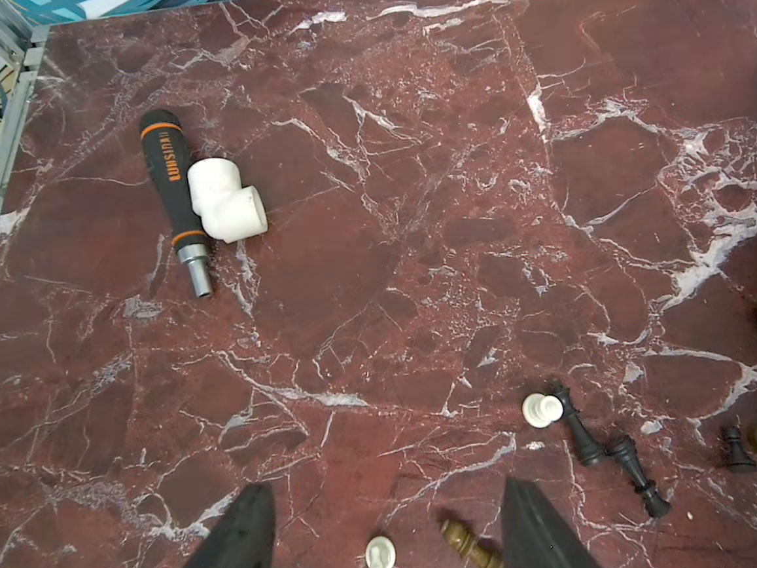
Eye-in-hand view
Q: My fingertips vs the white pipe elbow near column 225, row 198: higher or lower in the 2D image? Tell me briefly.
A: The fingertips are lower in the 2D image.
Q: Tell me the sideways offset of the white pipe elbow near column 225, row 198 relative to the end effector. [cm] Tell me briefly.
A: About 11.8 cm to the left.
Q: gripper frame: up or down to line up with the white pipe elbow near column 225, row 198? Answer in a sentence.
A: It's down in the gripper's frame.
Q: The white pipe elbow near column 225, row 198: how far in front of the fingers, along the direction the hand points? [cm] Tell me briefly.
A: Something like 24.2 cm.
